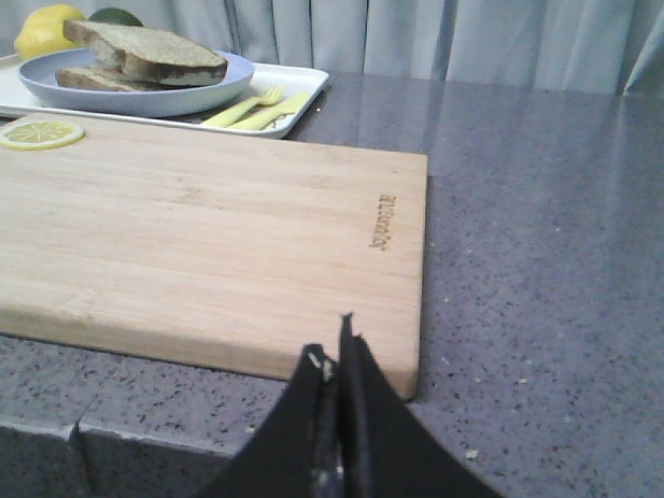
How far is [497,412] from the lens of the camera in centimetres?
21.1

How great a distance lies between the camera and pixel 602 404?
21.8 centimetres

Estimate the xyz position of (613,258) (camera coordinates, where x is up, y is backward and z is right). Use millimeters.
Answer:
(-6, -323, 169)

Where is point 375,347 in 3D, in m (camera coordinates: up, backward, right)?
(-0.040, -0.214, 0.017)

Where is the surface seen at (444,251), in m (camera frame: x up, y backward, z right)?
(-0.001, -0.319, 0.068)

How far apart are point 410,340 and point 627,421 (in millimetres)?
88

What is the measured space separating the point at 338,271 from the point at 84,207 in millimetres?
156

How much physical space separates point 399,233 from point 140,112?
29.1 centimetres

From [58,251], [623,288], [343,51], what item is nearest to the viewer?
[58,251]

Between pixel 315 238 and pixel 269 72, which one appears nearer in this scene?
pixel 315 238

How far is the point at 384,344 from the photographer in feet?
0.711

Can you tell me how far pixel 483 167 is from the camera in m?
0.448

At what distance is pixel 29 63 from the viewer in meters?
0.533

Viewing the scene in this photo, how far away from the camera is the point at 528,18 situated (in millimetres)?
689

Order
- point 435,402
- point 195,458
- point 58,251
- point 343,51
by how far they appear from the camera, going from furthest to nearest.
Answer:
point 343,51
point 58,251
point 435,402
point 195,458

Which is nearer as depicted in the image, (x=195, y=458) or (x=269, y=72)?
(x=195, y=458)

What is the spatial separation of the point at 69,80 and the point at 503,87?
1.738 ft

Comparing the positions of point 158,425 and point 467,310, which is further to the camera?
point 467,310

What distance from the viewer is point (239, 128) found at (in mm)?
469

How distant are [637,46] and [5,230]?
0.746 meters

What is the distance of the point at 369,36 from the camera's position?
0.720 metres

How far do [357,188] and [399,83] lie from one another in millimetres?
408

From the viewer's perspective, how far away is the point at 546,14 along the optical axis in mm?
685
